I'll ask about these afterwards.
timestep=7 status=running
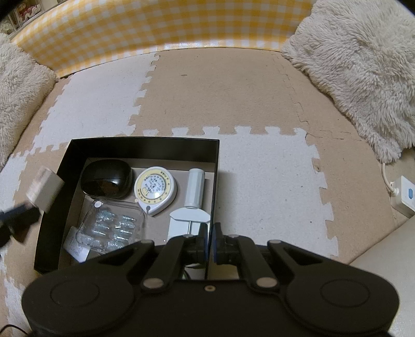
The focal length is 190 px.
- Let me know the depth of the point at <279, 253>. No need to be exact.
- 7 cm
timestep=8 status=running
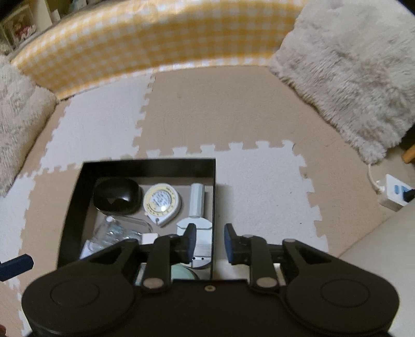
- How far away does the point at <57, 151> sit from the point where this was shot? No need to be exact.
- 35 cm
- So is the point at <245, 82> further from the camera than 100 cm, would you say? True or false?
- False
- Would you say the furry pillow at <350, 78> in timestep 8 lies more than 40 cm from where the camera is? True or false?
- False
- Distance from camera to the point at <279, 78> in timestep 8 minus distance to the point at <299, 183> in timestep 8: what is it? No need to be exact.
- 13 cm
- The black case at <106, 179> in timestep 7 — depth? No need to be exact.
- 22 cm
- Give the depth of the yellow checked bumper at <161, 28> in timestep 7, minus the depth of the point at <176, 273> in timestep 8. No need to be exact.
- 13 cm
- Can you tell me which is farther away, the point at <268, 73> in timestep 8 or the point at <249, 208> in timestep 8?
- The point at <268, 73> in timestep 8
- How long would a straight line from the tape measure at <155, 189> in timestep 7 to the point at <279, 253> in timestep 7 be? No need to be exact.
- 17 cm
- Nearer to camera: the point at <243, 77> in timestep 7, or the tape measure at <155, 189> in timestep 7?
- The tape measure at <155, 189> in timestep 7
